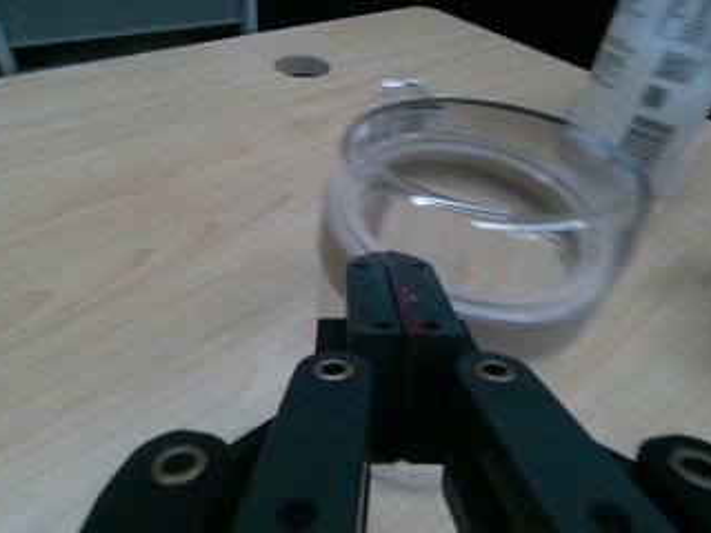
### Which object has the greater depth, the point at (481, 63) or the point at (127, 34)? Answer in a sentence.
The point at (127, 34) is more distant.

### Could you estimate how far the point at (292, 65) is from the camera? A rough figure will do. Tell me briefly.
Maybe 42 cm.

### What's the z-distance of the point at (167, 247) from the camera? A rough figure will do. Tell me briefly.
Approximately 24 cm.

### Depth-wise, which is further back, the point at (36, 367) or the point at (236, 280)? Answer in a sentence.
The point at (236, 280) is deeper.

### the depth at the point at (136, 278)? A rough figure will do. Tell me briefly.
About 22 cm.

